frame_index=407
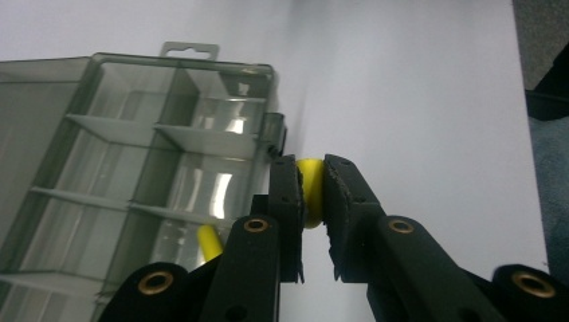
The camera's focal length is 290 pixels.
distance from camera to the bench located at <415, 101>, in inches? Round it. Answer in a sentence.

The bench located at <415, 101> sits about 8 inches away.

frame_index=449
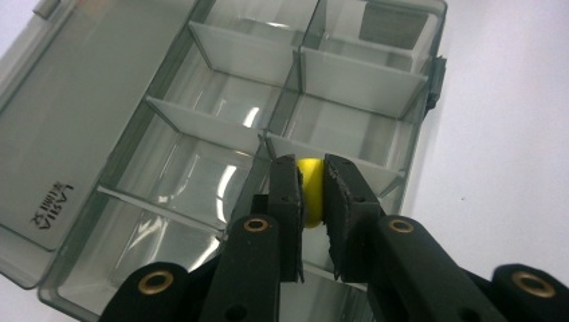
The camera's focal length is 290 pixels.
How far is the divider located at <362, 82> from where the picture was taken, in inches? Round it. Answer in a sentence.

It's about 6 inches away.

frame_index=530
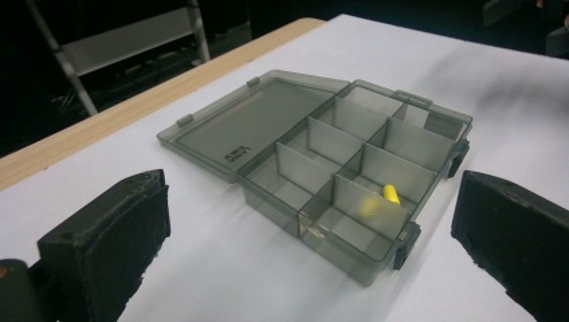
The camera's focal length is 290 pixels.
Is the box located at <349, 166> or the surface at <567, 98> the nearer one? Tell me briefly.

The box located at <349, 166>.

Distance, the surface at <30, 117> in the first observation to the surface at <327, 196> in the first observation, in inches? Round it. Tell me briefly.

Best guess: 10 inches.

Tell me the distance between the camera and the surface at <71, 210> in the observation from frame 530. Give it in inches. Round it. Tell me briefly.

Close to 10 inches.

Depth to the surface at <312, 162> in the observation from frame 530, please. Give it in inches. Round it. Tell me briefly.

10 inches.

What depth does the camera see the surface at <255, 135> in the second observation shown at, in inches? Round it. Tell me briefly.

5 inches or so.

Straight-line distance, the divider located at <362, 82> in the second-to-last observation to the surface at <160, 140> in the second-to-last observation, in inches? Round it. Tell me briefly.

Approximately 5 inches.

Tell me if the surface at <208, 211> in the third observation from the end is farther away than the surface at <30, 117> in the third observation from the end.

nope

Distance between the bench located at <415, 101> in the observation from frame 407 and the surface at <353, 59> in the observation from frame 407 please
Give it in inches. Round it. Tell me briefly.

Close to 2 inches.

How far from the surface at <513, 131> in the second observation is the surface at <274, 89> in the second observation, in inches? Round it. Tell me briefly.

Estimated: 6 inches.

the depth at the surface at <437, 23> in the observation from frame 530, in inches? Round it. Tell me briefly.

Approximately 28 inches.

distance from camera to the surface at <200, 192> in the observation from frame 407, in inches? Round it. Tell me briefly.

Somewhere near 8 inches.

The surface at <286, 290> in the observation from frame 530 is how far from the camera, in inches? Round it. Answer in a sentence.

It's 8 inches away.

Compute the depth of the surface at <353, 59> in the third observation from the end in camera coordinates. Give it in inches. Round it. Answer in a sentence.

That's 9 inches.

